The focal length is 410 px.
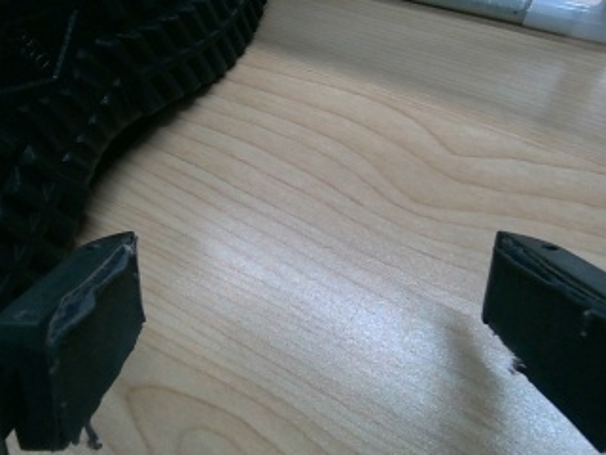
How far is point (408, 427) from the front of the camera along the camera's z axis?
104 mm

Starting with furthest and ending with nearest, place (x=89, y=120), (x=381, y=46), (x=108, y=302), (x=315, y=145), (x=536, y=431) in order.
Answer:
(x=381, y=46)
(x=315, y=145)
(x=89, y=120)
(x=536, y=431)
(x=108, y=302)

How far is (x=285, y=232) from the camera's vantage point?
13.6 centimetres

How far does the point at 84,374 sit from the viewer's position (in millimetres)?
65

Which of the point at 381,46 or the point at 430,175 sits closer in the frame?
the point at 430,175

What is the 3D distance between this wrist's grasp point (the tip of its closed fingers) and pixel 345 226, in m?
0.026

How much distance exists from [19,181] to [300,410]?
0.097 metres

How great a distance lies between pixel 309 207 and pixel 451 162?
0.170 ft

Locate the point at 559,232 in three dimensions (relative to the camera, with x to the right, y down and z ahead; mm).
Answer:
(77, 1, 129)

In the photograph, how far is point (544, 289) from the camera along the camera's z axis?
0.076 m

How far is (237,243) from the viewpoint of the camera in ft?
0.442

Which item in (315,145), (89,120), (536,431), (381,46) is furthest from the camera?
(381,46)

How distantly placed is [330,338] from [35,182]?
0.095 m

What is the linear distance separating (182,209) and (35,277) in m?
0.050

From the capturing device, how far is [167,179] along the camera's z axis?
151 mm

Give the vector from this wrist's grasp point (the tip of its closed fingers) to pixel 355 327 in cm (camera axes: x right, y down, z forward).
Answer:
(1.3, 2.2, 0.5)

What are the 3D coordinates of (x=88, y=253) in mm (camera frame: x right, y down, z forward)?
(-43, 5, 79)

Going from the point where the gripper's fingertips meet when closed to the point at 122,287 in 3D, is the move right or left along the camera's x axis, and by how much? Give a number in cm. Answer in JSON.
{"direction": "left", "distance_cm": 3.7}

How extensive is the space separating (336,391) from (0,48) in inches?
4.88

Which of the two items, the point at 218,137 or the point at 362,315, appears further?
the point at 218,137

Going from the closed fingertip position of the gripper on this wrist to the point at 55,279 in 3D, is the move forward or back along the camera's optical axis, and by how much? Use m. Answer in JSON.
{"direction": "back", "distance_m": 0.044}

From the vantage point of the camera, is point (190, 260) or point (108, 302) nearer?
point (108, 302)

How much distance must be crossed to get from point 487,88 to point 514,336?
0.364 feet

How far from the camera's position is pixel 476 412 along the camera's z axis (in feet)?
0.343

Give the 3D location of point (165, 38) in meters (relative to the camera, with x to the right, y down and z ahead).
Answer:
(-0.049, -0.067, 0.142)

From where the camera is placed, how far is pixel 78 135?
0.124 meters

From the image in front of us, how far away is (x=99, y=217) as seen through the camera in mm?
144
